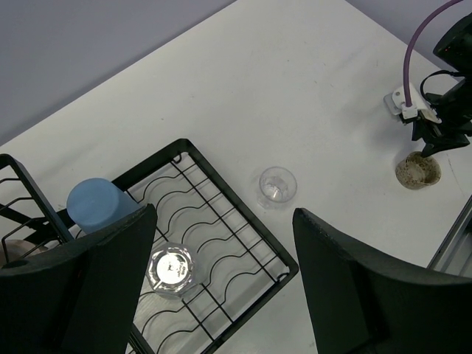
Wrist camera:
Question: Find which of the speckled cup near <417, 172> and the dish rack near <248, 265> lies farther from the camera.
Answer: Looks like the speckled cup.

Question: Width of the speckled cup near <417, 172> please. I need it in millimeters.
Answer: Approximately 80 millimeters.

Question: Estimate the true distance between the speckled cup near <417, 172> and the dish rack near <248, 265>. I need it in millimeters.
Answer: approx 399 millimeters

